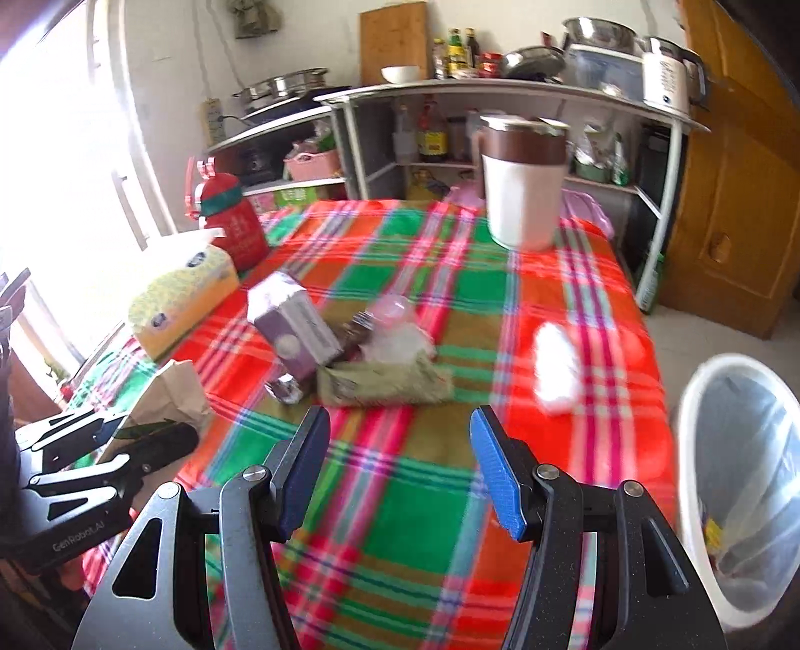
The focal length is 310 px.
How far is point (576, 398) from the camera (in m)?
0.141
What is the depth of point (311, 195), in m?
1.079
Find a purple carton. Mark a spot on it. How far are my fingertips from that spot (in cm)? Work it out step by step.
Where the fingertips would meet: at (400, 421), depth ≈ 12.9 cm
Purple carton: at (281, 312), depth ≈ 16.0 cm
Ahead = object depth − fingertip depth = 16.0 − 12.9 = 3.1 cm
Right of the fingertips ≈ -6.5 cm
Down from the fingertips ≈ -5.0 cm
Total distance = √(ahead² + right² + down²) = √(3.1² + (-6.5)² + (-5.0)²) = 8.8 cm
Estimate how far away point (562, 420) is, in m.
0.156
